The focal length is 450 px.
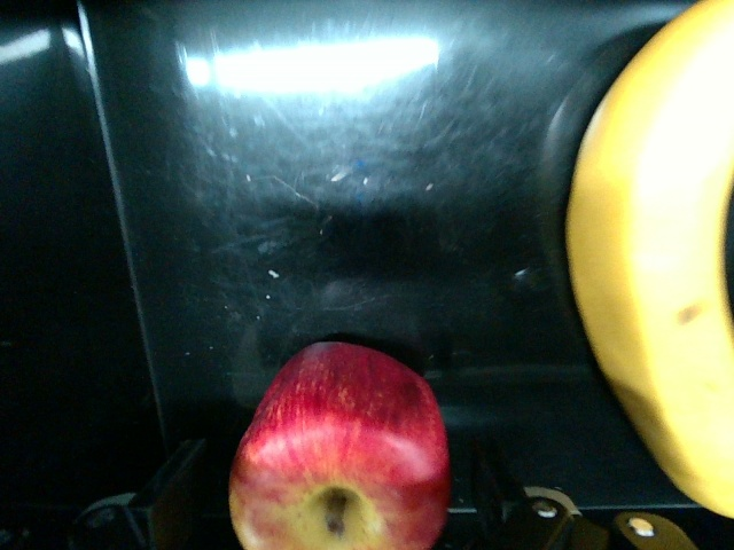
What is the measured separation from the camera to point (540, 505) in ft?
0.34

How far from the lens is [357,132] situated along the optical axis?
154 millimetres

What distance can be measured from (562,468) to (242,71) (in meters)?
0.20

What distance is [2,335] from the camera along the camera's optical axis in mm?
175

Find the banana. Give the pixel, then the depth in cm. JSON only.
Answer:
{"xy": [653, 288], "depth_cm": 13.3}

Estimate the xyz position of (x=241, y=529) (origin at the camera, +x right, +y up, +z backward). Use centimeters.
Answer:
(-3.7, -7.2, -12.7)

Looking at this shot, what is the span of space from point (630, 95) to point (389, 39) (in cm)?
7.7

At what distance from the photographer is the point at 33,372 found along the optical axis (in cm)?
18.1

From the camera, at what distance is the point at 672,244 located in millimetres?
130

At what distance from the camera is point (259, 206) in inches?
6.38

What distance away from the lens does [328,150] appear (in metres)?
0.16

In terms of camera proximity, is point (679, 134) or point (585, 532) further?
point (679, 134)

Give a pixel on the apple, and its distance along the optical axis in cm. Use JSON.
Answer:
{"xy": [340, 453], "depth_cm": 11.9}

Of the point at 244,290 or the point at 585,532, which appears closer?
the point at 585,532

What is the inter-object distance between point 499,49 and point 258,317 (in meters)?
0.13

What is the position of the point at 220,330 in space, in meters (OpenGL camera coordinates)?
(-0.059, -0.020, -0.176)

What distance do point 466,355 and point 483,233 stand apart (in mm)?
50

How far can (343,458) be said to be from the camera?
0.12 m
